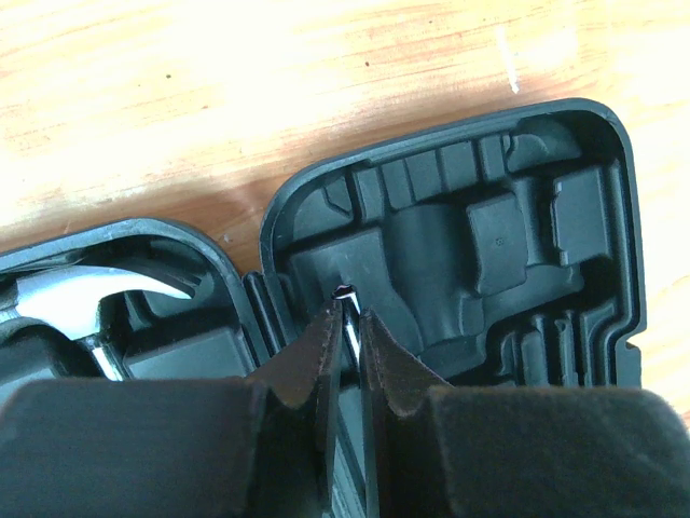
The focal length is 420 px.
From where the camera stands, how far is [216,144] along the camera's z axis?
0.152 metres

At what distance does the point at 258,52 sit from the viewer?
0.147 metres

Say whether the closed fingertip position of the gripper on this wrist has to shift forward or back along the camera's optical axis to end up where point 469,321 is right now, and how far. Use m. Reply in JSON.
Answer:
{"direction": "forward", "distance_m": 0.031}

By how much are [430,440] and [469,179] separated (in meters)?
0.148

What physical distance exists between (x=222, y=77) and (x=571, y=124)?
0.429ft

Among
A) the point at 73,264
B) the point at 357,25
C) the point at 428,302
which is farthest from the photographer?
the point at 428,302

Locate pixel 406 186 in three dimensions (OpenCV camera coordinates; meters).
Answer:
(0.022, -0.030, 0.166)

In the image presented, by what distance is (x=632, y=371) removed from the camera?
187 millimetres

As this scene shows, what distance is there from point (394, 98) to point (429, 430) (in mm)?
148

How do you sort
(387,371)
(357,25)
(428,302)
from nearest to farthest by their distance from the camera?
(387,371) → (357,25) → (428,302)

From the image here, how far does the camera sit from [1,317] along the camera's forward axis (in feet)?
0.423

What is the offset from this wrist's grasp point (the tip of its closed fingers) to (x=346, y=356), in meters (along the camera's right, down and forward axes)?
(-0.001, 0.018, 0.015)

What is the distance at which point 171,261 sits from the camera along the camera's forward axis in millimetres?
151

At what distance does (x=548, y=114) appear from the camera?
146 mm

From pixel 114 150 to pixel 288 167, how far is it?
60mm

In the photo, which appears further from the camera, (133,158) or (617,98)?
(617,98)

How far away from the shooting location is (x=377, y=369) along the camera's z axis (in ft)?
0.292

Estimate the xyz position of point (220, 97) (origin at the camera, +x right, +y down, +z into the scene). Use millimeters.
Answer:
(-47, -58, 148)

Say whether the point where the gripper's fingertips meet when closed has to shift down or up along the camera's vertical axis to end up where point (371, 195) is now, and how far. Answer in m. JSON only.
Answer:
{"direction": "up", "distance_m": 0.044}

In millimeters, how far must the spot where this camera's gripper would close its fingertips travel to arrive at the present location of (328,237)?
31

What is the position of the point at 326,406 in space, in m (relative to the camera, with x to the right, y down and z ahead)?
(-0.005, 0.027, 0.080)

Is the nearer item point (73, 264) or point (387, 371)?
point (387, 371)

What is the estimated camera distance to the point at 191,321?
15.2 centimetres

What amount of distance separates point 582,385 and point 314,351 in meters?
0.156

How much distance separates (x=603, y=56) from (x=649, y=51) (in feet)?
0.079

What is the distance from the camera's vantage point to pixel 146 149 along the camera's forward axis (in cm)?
14.7

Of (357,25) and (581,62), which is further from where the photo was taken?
(581,62)
